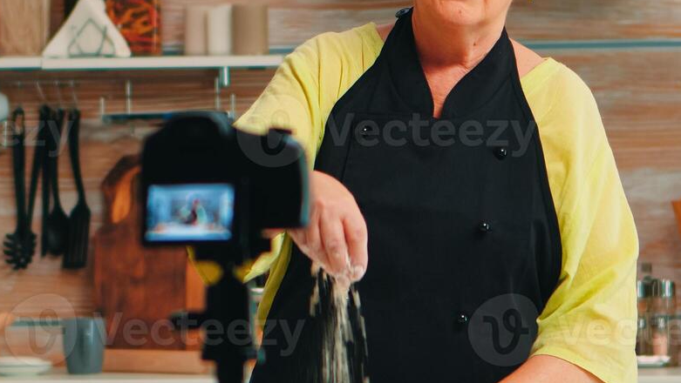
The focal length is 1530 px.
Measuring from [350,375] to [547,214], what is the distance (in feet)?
1.07

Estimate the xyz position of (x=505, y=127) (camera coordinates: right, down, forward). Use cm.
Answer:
(21, -8, 195)

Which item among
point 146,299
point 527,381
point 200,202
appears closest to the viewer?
point 200,202

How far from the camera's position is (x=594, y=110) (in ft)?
6.45

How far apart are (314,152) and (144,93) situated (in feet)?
5.72

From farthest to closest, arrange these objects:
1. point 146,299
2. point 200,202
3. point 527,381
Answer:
1. point 146,299
2. point 527,381
3. point 200,202

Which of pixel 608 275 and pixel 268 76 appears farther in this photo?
pixel 268 76

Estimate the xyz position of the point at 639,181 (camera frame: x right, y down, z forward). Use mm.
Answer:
(700, -24, 3663)

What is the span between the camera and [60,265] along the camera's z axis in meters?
3.66

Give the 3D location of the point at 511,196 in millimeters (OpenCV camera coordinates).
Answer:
(213, 6, 1941)

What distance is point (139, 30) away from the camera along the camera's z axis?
3.57 metres

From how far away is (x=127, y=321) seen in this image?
349cm

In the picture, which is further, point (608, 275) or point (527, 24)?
point (527, 24)

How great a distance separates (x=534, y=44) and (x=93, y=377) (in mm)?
1288

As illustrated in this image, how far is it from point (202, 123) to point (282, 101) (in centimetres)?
103

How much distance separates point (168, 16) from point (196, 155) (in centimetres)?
280

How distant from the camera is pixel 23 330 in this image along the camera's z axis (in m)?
3.64

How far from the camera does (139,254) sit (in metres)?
3.53

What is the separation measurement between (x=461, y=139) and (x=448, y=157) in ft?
0.11

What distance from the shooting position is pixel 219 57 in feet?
11.5

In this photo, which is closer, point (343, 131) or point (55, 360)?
point (343, 131)

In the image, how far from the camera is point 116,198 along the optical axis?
11.7ft

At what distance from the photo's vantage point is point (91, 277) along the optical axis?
3.65 meters
